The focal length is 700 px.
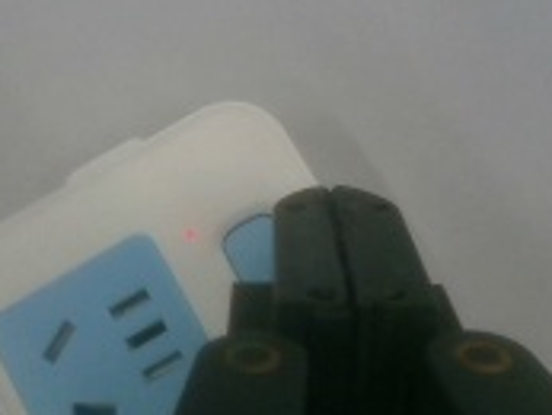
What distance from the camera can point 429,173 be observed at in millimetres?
157

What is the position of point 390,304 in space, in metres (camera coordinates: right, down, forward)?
(0.013, 0.011, 0.078)

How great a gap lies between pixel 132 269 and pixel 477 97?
3.45 inches

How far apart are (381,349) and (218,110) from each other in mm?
66

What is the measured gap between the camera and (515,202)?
0.16 m

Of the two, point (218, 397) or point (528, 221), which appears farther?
point (528, 221)

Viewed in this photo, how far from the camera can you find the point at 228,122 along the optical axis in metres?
0.13

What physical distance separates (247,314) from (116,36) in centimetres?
10.1

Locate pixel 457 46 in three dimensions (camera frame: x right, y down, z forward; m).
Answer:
(0.042, -0.037, 0.161)

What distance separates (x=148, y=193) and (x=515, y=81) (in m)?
0.09

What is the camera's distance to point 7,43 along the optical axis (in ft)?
0.54

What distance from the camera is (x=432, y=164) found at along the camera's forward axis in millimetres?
158

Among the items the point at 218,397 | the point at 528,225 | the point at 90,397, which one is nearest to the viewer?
the point at 218,397

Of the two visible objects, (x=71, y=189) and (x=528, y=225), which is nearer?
(x=71, y=189)

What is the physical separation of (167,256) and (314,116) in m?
0.05

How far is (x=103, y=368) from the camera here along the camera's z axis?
123mm

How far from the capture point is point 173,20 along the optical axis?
16.3 centimetres

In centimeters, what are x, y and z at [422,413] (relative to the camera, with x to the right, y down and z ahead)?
(1.5, 2.1, 7.3)

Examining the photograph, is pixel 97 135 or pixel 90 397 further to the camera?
pixel 97 135

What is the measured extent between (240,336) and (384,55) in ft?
0.34

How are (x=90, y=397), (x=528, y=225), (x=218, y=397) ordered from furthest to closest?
1. (x=528, y=225)
2. (x=90, y=397)
3. (x=218, y=397)

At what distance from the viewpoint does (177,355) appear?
4.86 inches

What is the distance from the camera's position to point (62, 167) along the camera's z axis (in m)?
0.16
